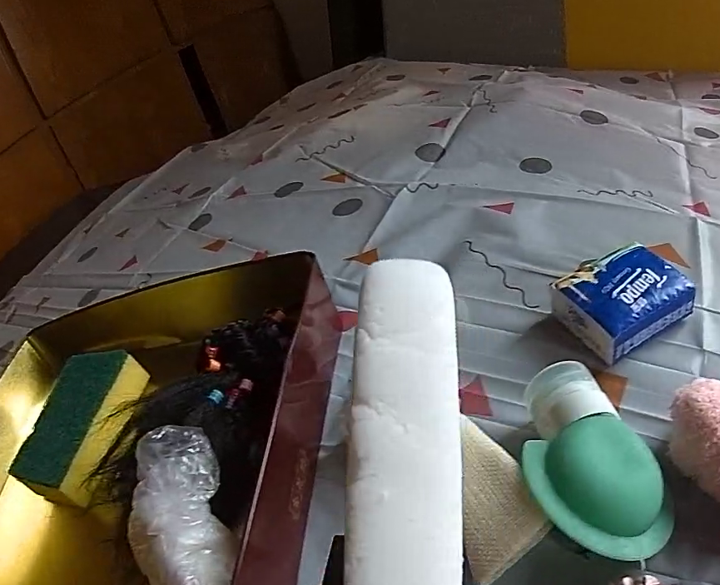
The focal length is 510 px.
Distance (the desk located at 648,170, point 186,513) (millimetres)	459
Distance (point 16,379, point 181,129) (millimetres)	994
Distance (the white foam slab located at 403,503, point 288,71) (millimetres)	1566
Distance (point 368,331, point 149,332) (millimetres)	320
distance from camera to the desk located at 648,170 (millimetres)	416
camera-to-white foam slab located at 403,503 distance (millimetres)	71
